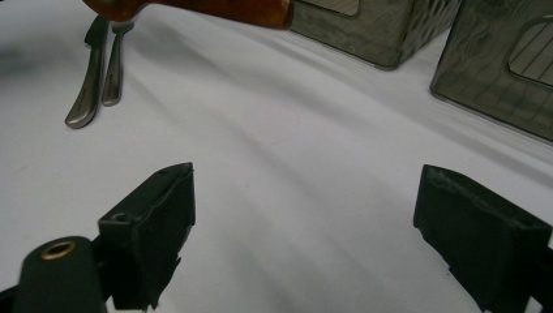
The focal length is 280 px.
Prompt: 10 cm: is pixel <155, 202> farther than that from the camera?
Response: nope

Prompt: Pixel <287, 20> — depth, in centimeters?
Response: The camera is 14.1 cm from pixel <287, 20>.

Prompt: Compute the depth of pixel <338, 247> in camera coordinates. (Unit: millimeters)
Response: Close to 129 mm.

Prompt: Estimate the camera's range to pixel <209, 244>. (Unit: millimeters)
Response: Estimated at 136 mm.

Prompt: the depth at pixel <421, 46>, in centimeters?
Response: I'd estimate 22.7 cm.

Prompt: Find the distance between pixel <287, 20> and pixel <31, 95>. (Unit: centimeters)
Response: Somewhere around 23.6 cm.

